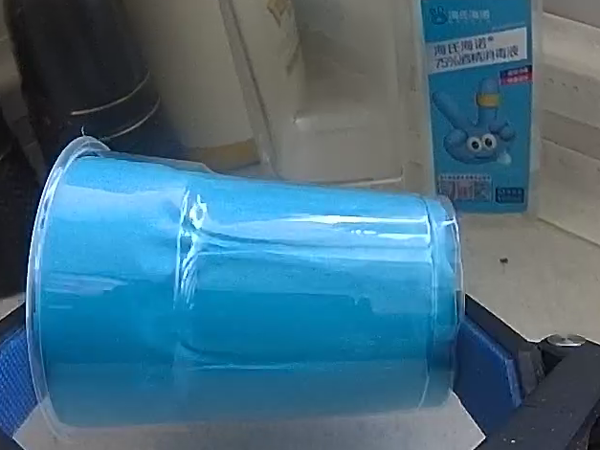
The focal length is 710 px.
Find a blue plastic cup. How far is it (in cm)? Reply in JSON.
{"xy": [237, 295], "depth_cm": 10.4}
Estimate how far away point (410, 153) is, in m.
0.237
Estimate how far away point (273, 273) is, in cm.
10.6
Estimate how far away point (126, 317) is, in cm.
10.2
